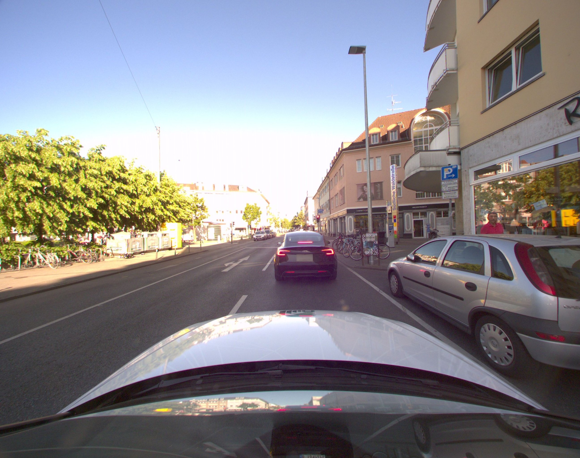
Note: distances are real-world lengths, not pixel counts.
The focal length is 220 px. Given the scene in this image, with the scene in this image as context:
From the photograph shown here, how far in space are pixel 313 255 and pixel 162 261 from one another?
10657mm

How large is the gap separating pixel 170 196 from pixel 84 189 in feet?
25.4

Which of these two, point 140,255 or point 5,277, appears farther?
point 140,255

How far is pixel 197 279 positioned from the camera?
696cm

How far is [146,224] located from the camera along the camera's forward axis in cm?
1725

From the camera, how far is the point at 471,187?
26.8 ft

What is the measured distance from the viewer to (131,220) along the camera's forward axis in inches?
644

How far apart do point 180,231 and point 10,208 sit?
10826 millimetres

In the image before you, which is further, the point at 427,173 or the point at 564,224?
the point at 427,173

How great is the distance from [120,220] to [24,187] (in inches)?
213

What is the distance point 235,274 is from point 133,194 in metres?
13.5

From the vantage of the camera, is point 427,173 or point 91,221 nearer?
point 427,173

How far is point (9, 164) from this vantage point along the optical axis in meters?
10.4

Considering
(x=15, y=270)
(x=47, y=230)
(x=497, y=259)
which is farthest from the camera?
(x=47, y=230)

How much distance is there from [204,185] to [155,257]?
7264cm

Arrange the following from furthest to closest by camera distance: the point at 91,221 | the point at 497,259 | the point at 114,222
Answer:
the point at 114,222, the point at 91,221, the point at 497,259

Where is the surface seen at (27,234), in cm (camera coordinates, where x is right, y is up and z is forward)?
(-1259, -30, 1026)

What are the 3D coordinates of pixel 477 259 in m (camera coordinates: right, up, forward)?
(2.23, -0.38, 2.63)

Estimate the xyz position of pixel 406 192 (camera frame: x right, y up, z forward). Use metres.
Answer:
(12.92, 4.00, 24.98)

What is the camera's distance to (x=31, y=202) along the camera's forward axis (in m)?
10.3

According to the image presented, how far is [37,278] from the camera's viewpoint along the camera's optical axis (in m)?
8.10

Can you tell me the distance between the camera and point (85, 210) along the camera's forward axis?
11905 mm

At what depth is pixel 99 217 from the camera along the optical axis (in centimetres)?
1339
